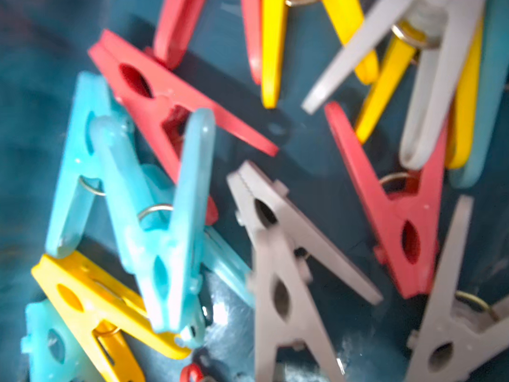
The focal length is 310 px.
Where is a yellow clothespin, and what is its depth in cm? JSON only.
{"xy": [99, 307], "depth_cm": 10.1}
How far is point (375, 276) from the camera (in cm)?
10.1
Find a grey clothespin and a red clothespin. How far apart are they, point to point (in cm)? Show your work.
Grey clothespin: at (460, 338), depth ≈ 8.7 cm
Red clothespin: at (158, 99), depth ≈ 8.6 cm
Difference in the image plane ≈ 10.4 cm
Depth difference = 8.7 − 8.6 = 0.1 cm
Distance = √(difference in the image plane² + depth difference²) = √(10.4² + 0.1²) = 10.4 cm
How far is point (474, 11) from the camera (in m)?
0.069
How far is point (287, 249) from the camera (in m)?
0.081
